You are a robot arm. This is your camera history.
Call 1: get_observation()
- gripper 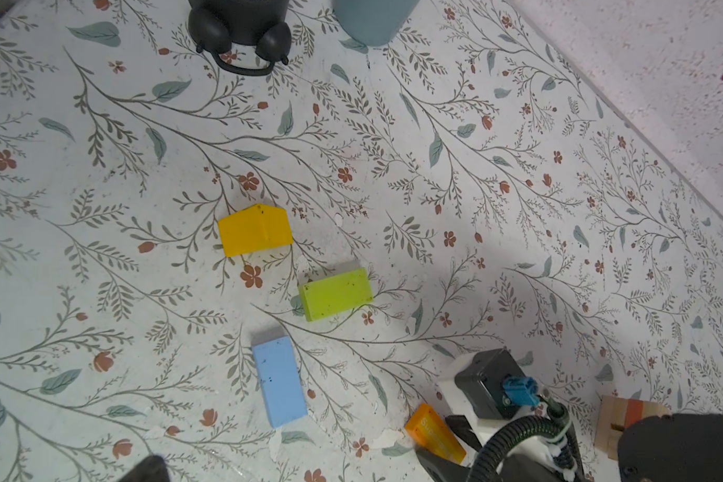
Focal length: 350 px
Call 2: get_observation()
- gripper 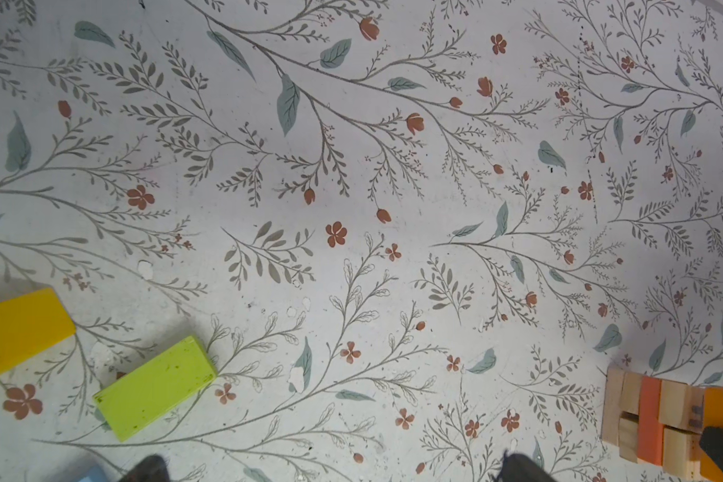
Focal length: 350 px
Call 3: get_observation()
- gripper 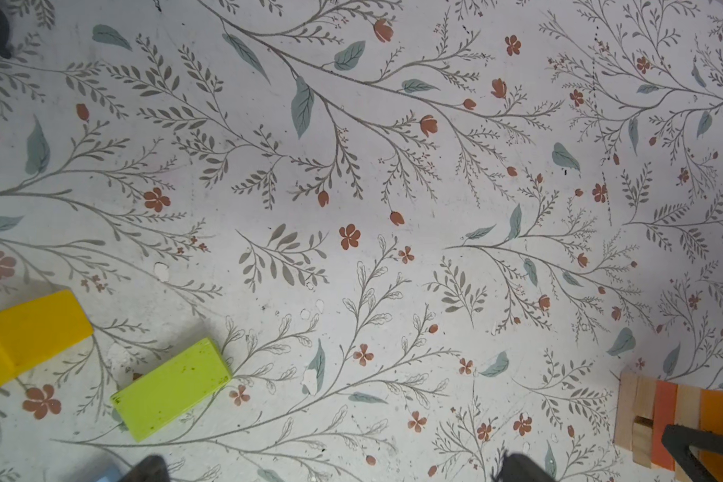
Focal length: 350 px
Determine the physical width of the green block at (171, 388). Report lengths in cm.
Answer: 3 cm.
